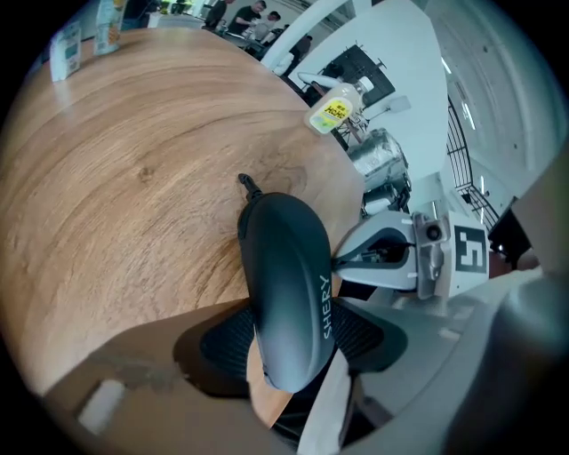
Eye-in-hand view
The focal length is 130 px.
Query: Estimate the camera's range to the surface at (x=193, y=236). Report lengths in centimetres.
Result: The surface at (x=193, y=236) sits about 9.7 cm away.
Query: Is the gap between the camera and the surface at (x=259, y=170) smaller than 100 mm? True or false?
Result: False.
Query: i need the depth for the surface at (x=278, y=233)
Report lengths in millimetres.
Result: Close to 75 mm.
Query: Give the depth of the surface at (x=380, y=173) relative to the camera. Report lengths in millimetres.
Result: Close to 1658 mm.
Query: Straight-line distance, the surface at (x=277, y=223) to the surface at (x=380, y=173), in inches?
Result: Straight line: 88.5 in.
